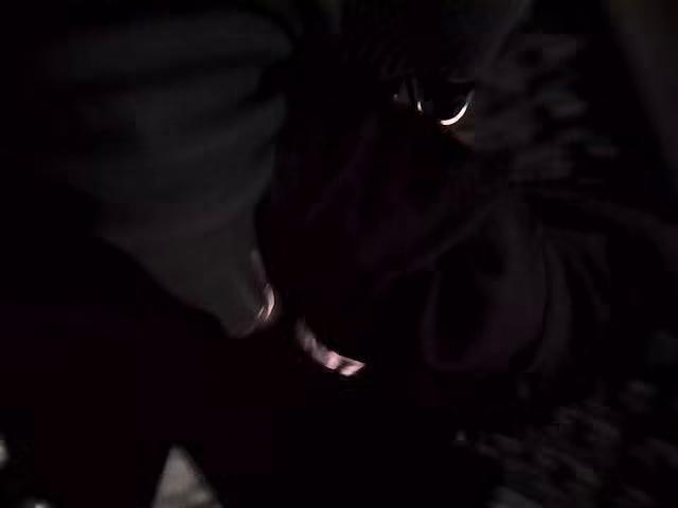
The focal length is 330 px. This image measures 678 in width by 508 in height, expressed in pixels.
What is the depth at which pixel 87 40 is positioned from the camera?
0.166ft

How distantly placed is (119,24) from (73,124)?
0.02m

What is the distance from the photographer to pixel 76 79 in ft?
0.17

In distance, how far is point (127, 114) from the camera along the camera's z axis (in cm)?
5.6

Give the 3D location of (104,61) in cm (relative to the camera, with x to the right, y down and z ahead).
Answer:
(-3.4, -3.2, 5.2)

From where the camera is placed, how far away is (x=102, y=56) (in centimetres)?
5.2

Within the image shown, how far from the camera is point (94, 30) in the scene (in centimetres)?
5.0

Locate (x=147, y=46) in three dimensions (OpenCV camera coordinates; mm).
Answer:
(-27, -35, 53)

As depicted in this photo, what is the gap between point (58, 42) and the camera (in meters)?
0.05

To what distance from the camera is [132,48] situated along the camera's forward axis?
0.171 ft

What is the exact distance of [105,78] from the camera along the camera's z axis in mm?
53

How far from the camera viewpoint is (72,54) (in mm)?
51

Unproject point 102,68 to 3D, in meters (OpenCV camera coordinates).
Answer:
(-0.034, -0.031, 0.052)
